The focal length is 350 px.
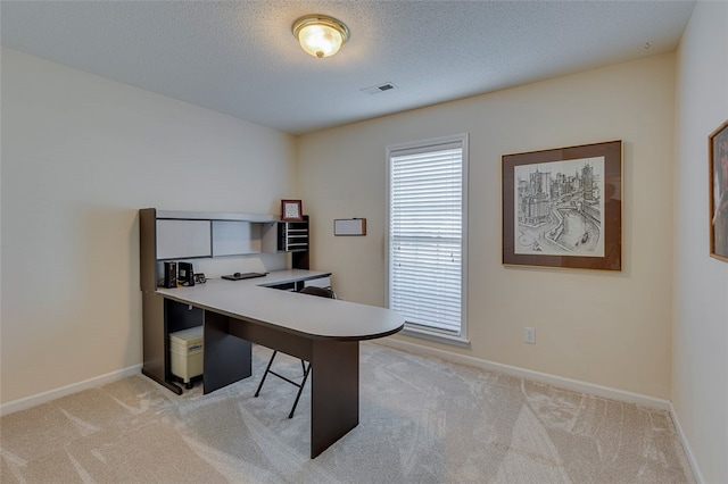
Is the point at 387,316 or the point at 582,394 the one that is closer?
the point at 387,316

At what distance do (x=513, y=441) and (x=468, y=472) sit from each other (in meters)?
0.45

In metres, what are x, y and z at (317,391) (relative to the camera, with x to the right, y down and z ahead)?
(-0.27, 0.87, 2.04)

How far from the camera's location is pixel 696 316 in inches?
75.2

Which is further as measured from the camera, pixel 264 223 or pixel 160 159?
pixel 264 223

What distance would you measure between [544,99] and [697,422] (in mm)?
2402

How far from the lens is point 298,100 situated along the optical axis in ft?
11.1

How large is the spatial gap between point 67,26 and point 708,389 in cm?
411

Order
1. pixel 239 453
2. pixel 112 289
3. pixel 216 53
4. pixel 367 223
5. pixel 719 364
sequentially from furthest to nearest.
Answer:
pixel 367 223 → pixel 112 289 → pixel 216 53 → pixel 239 453 → pixel 719 364

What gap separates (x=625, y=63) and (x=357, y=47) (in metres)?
1.97

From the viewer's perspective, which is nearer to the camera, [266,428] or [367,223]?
[266,428]

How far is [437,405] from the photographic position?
8.52ft

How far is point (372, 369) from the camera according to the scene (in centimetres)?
323

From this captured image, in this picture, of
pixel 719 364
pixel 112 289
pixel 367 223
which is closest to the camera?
pixel 719 364

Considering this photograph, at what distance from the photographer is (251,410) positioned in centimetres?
250

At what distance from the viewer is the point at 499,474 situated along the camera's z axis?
1871mm

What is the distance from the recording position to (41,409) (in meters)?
2.53

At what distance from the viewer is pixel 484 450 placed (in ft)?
6.79

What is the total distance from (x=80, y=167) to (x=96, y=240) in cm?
59

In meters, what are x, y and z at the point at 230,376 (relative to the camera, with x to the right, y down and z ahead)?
(-1.11, 1.12, 2.91)

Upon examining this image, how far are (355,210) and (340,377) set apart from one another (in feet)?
7.55

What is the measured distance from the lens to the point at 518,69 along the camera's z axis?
2.71 m

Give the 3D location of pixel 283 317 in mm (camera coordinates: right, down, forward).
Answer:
(-474, 447, 2068)
